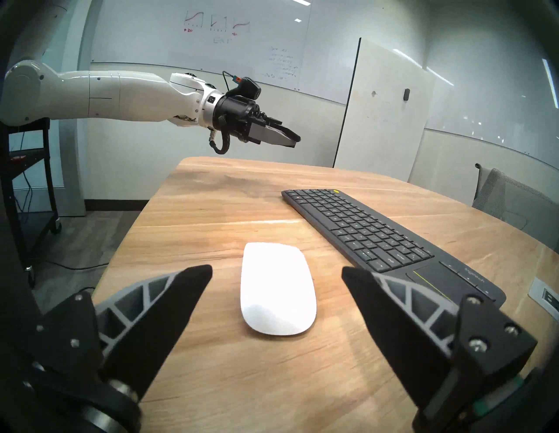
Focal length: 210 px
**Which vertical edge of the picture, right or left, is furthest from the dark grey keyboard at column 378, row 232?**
left

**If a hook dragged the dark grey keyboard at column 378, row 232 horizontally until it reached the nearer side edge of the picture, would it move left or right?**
right

